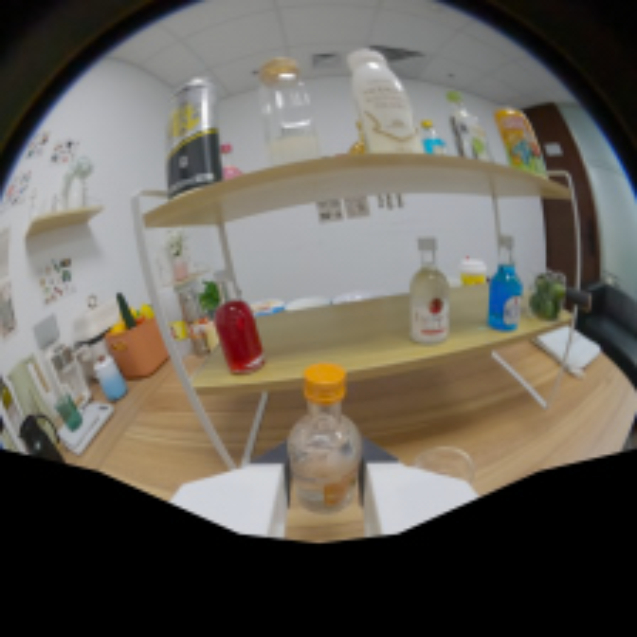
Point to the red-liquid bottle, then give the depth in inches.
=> x=240, y=336, 8.5 inches
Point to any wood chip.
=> No wood chip in view, so I can't say.
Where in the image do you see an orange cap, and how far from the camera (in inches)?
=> x=325, y=382, 3.4 inches
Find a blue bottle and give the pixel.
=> x=504, y=297
